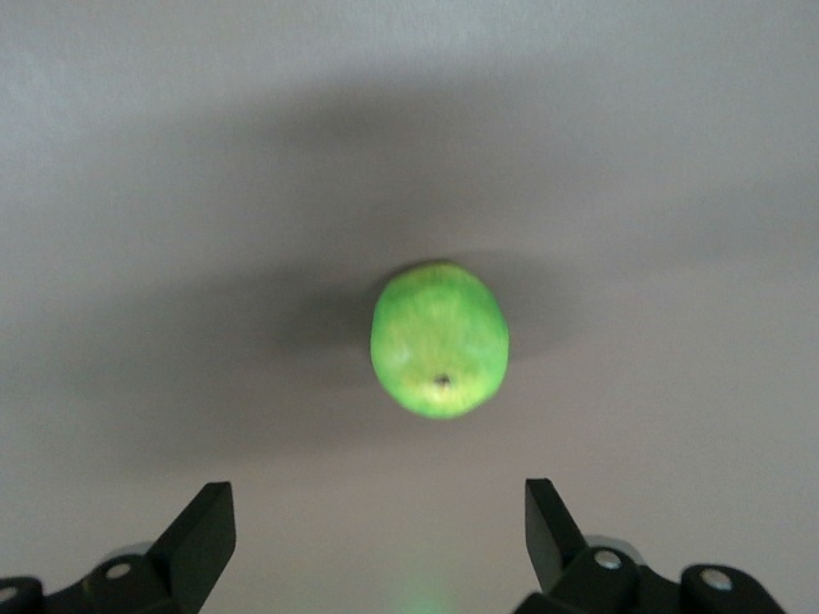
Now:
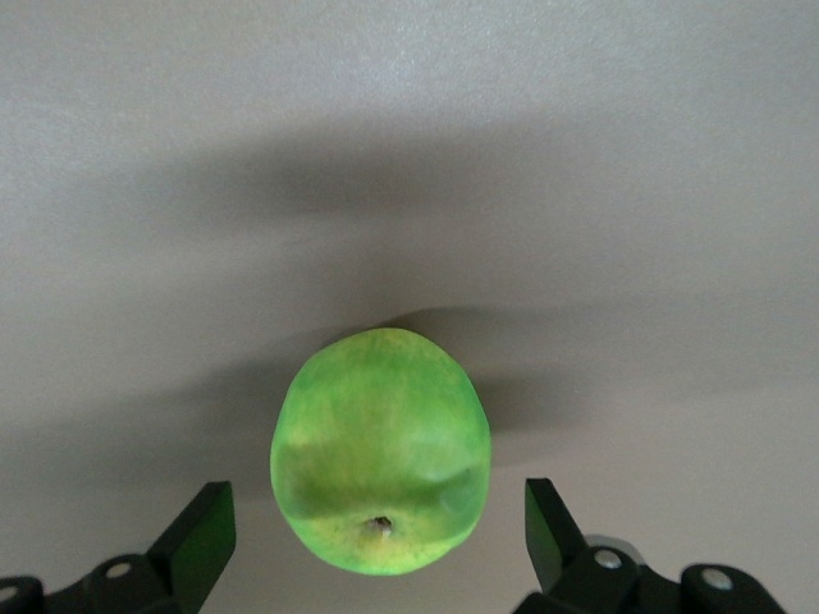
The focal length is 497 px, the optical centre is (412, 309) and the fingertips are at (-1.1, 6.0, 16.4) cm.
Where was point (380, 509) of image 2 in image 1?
[444, 371]
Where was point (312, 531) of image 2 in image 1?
[401, 383]
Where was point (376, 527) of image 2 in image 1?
[440, 384]
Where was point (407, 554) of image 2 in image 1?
[459, 401]
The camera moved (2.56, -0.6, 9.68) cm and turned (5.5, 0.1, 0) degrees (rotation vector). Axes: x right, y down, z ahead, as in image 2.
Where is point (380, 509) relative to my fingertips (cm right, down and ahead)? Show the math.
In image 1: (444, 371)
Lens distortion: small
Without the rotation = (444, 371) rotated by (-5.5, -0.1, 0) degrees = (444, 420)
Shift in y = 420 - 509 = -89 px
Pixels from centre = 420 - 309 = 111 px
Depth = (focal length × move down - pixels from centre × move ahead) / shift = (497 × (-0.6) - 111 × 9.68) / (-89) = (-298.2 - 1074.48) / (-89) = -1372.68 / (-89) = 15.4 cm
Right of the camera = (x - centre x) × depth / focal length = (380 - 412) × 15.4 / 497 = -1.0 cm
Down from the camera = (y - centre y) × depth / focal length = (509 - 309) × 15.4 / 497 = 6.2 cm
Offset = (right, down, depth) - fingertips = (-1.0, 6.2, 15.4) - (-1.1, 6.0, 16.4) = (0.1, 0.2, -1.0) cm
Between the fingers? yes
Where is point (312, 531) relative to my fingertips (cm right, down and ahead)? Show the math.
In image 1: (401, 383)
Lens distortion: small
Without the rotation = (401, 383) rotated by (-5.5, -0.1, 0) degrees = (400, 433)
Shift in y = 433 - 531 = -98 px
Pixels from centre = 433 - 309 = 124 px
Depth = (focal length × move down - pixels from centre × move ahead) / shift = (497 × (-0.6) - 124 × 9.68) / (-98) = (-298.2 - 1200.32) / (-98) = -1498.52 / (-98) = 15.3 cm
Right of the camera = (x - centre x) × depth / focal length = (312 - 412) × 15.3 / 497 = -3.1 cm
Down from the camera = (y - centre y) × depth / focal length = (531 - 309) × 15.3 / 497 = 6.8 cm
Offset = (right, down, depth) - fingertips = (-3.1, 6.8, 15.3) - (-1.1, 6.0, 16.4) = (-2.0, 0.8, -1.1) cm
Between the fingers? maybe
